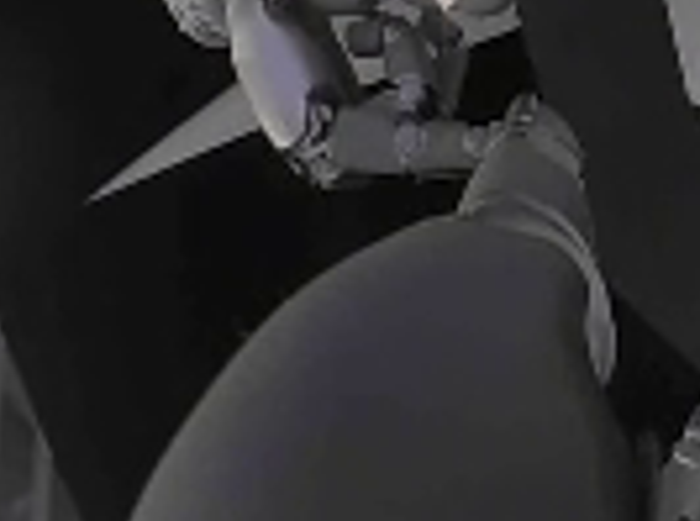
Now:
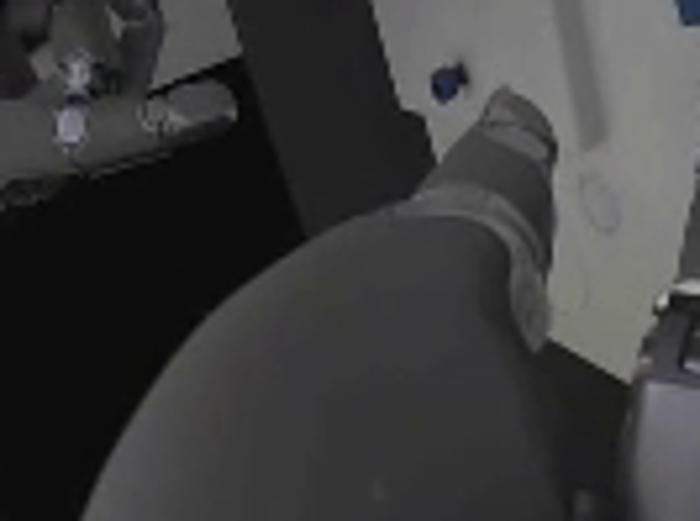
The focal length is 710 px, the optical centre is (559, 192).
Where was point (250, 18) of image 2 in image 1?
[527, 0]
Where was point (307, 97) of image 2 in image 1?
[593, 85]
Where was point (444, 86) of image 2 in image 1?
out of view
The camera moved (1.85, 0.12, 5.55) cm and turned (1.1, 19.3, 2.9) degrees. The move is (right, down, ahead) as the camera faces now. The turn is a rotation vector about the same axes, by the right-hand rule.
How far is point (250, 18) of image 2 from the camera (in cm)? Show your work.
Same point in image 1: (527, 0)
Lens distortion: too large to triangulate
Depth by eye ≈ 59.3 cm
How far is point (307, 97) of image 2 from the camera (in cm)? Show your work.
Same point in image 1: (593, 85)
Lens distortion: too large to triangulate
Depth by eye ≈ 54.5 cm
